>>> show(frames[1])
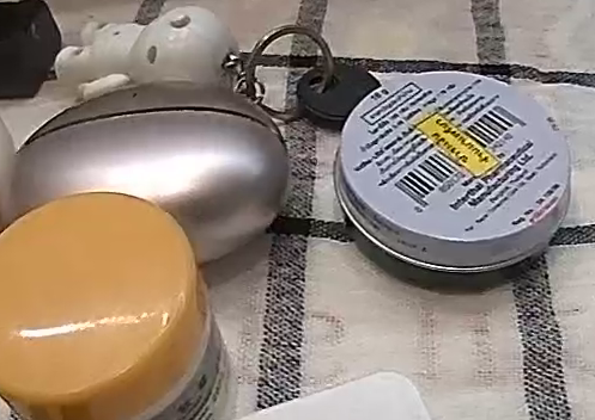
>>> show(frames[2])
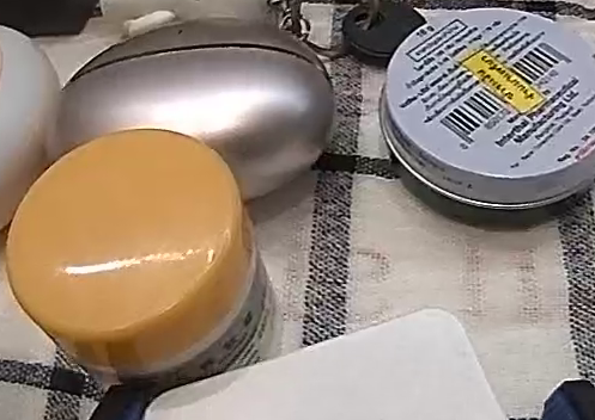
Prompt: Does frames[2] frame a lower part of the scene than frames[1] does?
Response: yes

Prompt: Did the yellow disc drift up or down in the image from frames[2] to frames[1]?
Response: down

